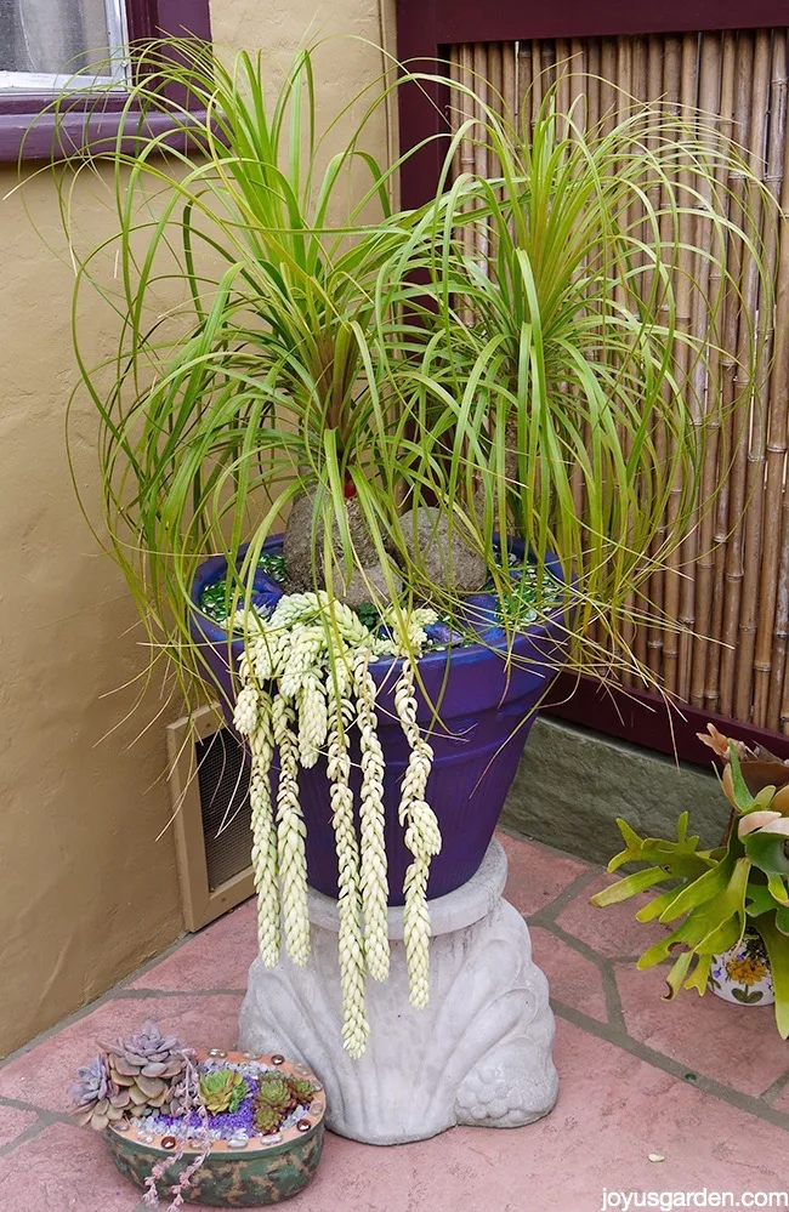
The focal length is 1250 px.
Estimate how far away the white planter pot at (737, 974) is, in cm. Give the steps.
Endpoints: (747, 932), (747, 1007)
Real size ~ 12.9 cm
Apparent size = 1007 - 932 = 75 px
Depth = focal length * real size / apparent size = 1250 * 12.9 / 75 = 215.0 cm
